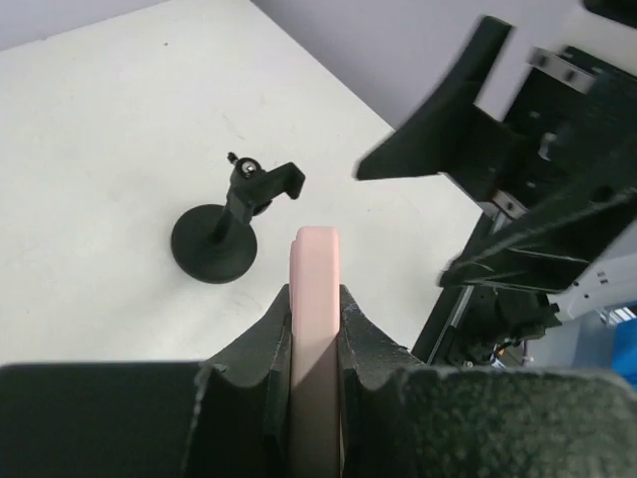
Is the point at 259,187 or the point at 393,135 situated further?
the point at 259,187

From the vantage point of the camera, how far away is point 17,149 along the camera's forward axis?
1.574 ft

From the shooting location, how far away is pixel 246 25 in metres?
0.769

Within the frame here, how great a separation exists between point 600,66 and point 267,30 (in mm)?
713

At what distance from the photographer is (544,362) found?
68.5cm

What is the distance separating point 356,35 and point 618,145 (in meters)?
0.704

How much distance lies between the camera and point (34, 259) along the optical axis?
43.2 cm

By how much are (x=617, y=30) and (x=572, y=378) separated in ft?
0.773

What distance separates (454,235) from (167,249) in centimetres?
50.5

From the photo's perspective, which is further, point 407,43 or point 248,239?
point 407,43

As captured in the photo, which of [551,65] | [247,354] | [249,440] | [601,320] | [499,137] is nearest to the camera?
[249,440]

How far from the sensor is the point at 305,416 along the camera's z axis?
0.088 meters

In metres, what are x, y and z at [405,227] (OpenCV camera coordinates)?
(0.152, -0.019, 0.694)

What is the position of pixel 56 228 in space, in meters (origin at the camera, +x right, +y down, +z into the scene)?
(-0.303, -0.012, 0.455)

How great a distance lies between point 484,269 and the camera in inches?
7.51

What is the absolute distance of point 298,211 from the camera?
2.009ft

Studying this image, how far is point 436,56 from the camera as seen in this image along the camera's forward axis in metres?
0.736

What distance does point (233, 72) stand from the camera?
2.280ft

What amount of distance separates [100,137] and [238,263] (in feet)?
0.826

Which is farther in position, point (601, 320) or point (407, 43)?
point (601, 320)

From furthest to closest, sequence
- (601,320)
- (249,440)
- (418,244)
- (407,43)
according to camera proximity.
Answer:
(601,320), (407,43), (418,244), (249,440)

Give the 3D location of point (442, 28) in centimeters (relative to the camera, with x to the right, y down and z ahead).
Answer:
(22.1, -37.3, 70.4)

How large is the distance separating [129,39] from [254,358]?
0.708 m
